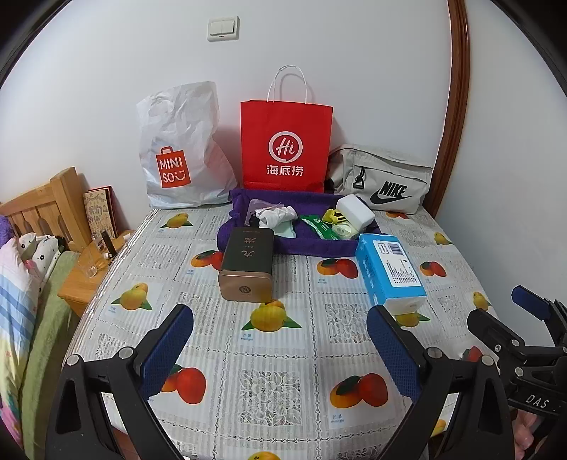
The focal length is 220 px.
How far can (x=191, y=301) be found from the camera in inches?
13.17

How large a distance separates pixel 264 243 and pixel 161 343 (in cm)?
29.2

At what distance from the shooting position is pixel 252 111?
45.5cm

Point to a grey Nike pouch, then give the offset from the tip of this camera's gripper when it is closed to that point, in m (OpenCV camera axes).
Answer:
(383, 180), offset (0.293, -0.220, 0.419)

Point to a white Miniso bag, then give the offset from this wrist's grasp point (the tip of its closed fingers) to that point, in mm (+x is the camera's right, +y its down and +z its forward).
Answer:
(177, 149), offset (-233, -254, 287)

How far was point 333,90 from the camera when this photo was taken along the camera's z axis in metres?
0.51

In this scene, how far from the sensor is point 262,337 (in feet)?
0.97

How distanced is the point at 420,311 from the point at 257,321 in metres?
0.30

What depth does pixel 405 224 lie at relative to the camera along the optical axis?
0.57 meters

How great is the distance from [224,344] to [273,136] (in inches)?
18.51

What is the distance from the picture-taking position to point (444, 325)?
11.98 inches

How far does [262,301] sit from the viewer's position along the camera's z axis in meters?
0.34

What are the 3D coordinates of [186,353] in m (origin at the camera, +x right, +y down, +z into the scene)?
(-0.133, 0.153, 0.264)

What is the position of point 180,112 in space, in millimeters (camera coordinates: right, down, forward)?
(-218, -292, 374)

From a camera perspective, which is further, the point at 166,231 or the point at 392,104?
the point at 392,104

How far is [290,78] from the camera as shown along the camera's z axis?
1.603 ft

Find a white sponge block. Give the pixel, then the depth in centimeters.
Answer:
[355,211], 45.4 centimeters

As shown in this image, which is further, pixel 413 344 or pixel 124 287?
pixel 124 287

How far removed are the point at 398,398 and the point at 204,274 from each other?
38.5 cm

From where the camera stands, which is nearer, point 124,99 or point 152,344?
point 152,344

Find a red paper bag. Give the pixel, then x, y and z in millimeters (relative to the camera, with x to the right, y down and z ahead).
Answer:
(285, 141), at (14, -262, 502)

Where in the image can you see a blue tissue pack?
(389,270)

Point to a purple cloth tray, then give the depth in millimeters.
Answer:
[312, 247], 424 millimeters
